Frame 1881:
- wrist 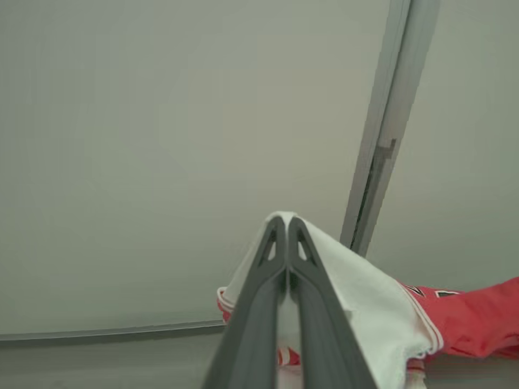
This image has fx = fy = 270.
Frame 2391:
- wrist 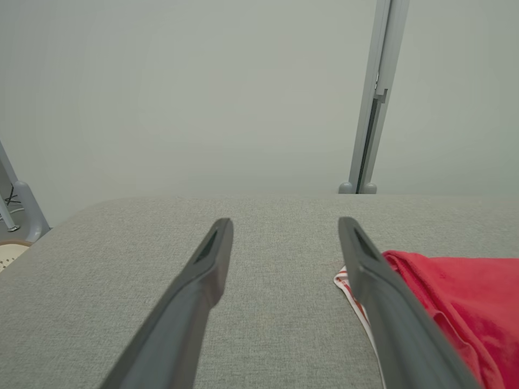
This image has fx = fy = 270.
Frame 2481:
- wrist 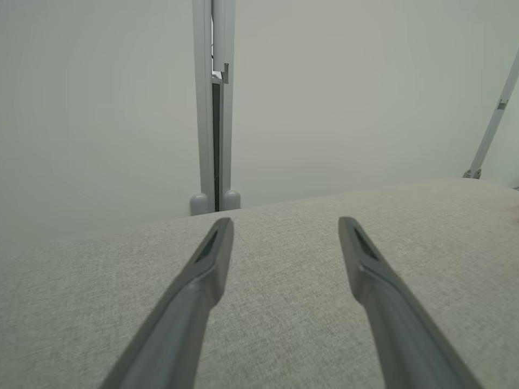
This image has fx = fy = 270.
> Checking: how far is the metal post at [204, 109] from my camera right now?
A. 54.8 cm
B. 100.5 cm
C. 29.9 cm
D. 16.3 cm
A
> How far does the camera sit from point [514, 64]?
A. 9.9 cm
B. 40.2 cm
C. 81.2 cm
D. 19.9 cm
C
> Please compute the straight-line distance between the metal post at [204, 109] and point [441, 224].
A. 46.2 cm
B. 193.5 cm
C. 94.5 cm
A
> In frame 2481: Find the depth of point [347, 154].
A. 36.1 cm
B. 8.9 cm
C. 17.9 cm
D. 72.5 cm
D
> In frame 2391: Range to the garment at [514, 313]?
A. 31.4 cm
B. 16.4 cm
B
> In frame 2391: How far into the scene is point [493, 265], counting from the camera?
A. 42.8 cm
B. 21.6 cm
B
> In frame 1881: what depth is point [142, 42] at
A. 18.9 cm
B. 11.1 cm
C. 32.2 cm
C
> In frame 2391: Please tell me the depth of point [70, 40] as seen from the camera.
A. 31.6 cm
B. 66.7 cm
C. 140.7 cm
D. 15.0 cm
B
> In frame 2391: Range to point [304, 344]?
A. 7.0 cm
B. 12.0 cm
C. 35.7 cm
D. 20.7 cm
D
